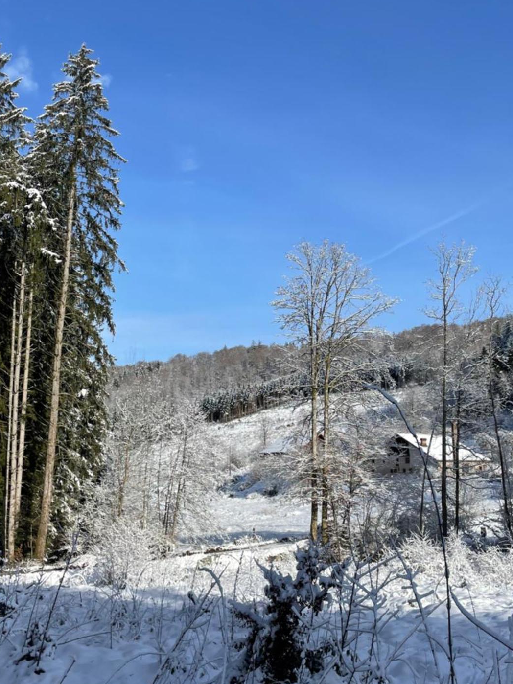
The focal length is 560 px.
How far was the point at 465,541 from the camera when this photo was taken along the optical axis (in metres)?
16.4

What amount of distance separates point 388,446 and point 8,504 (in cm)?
1075

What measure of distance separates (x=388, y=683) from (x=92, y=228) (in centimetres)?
1582

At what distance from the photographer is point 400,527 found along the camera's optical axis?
21461 mm

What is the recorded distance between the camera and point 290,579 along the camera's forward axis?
4687 millimetres

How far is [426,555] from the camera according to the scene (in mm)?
11309

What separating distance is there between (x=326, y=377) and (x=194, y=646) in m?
11.4

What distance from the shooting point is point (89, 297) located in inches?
716

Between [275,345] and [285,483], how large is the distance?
431 cm

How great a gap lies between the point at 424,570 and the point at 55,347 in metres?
11.4

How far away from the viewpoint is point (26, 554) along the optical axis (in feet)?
59.1

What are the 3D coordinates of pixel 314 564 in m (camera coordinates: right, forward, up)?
(0.48, 4.66, -1.87)

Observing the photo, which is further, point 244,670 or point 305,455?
point 305,455

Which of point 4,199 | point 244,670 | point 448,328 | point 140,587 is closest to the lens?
point 244,670

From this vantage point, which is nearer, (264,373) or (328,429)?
(328,429)

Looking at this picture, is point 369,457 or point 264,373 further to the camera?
point 264,373

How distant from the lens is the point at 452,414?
61.5ft

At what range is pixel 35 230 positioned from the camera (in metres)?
15.6

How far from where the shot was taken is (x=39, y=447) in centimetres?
1820

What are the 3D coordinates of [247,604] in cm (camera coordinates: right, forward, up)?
(-7, 479, -228)

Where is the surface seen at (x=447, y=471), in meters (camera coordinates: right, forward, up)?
(8.46, 24.63, -5.77)

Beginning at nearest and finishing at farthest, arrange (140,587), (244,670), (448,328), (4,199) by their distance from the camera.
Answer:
(244,670) → (140,587) → (4,199) → (448,328)

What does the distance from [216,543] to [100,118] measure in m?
21.9
